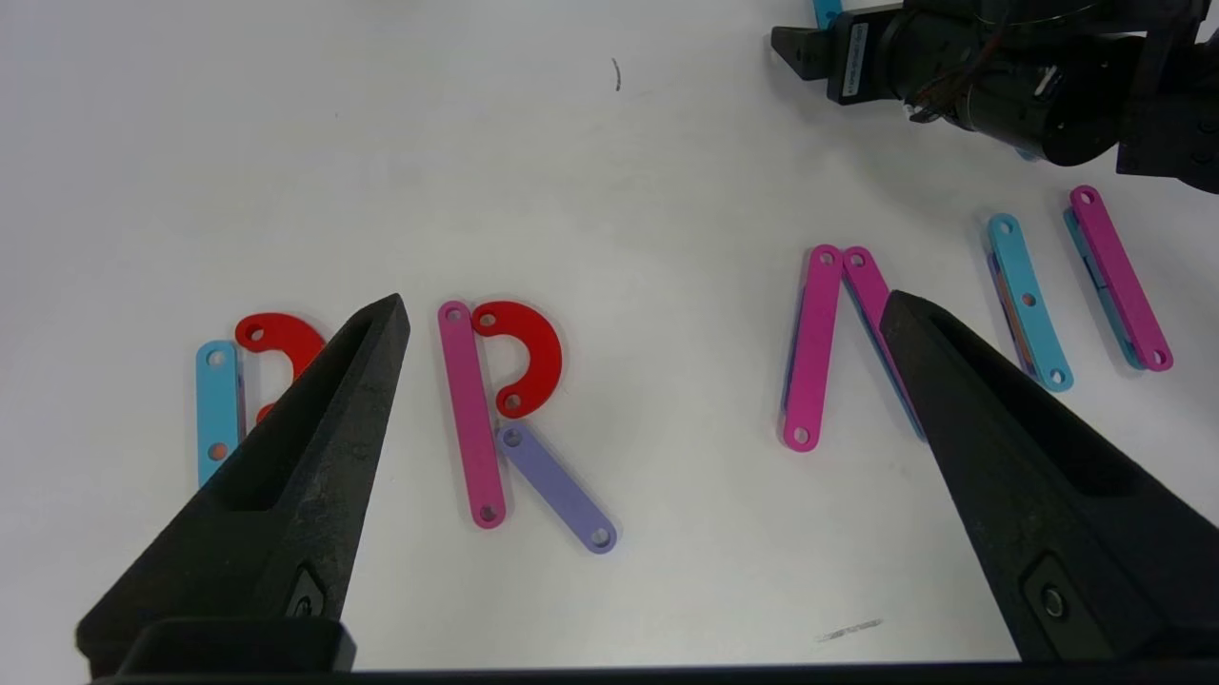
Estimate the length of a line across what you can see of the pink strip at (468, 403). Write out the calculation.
Physical span ~ 13.1 cm
Edges: (450, 300), (492, 528)
Span in the image = sqrt((492 - 450)**2 + (528 - 300)**2) = 232 px
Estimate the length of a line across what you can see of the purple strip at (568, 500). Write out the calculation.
Physical span ~ 8.8 cm
Edges: (503, 426), (610, 548)
Span in the image = sqrt((610 - 503)**2 + (548 - 426)**2) = 162 px
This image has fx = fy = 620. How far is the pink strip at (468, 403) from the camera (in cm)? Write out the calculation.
Distance from the camera = focal length * physical span / span in the image = 620 * 13.1 / 232 = 35.0 cm
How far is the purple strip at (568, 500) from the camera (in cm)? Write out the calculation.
Distance from the camera = focal length * physical span / span in the image = 620 * 8.8 / 162 = 33.7 cm
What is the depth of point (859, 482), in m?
0.353
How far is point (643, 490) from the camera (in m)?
0.342
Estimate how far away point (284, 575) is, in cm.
7.1
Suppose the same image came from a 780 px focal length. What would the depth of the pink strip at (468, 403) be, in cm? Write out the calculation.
Distance from the camera = focal length * physical span / span in the image = 780 * 13.1 / 232 = 44.0 cm
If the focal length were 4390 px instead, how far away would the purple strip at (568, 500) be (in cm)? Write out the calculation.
Distance from the camera = focal length * physical span / span in the image = 4390 * 8.8 / 162 = 238.5 cm
